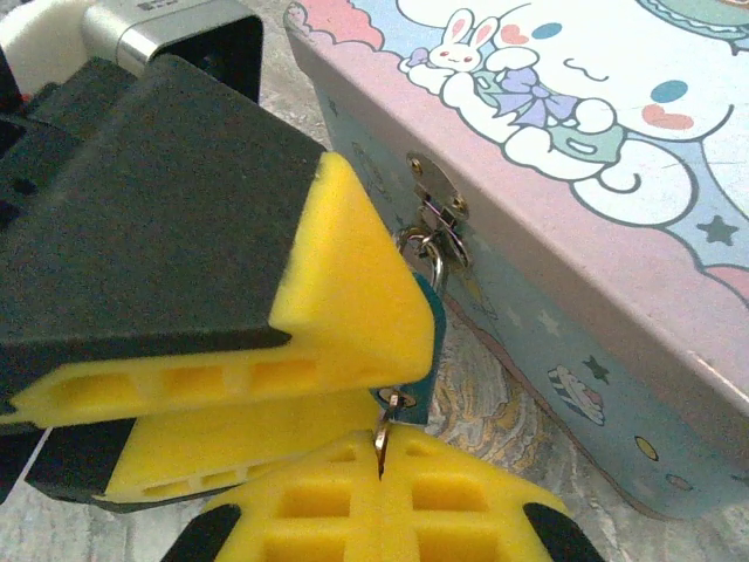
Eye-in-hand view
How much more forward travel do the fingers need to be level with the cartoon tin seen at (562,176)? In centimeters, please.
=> 1.7 cm
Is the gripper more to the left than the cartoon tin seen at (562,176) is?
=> yes
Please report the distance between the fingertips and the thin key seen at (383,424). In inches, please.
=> 0.3 in
